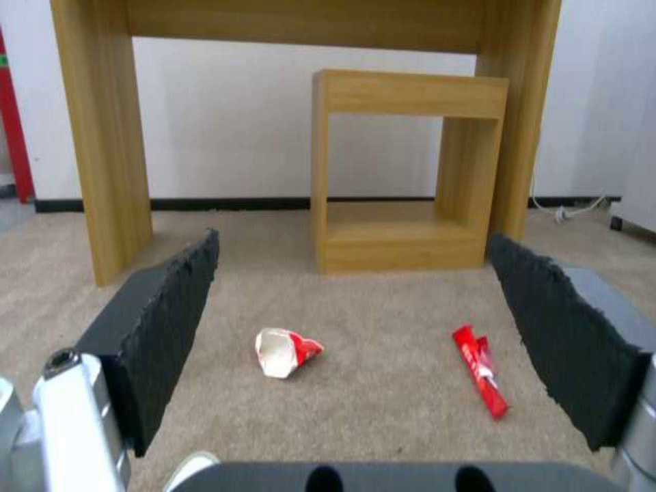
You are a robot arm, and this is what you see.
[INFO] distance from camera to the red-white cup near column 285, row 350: 0.70m.
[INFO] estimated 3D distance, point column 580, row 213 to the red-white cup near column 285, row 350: 1.83m.
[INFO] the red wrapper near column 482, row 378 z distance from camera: 0.69m.
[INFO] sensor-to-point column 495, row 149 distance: 1.07m.
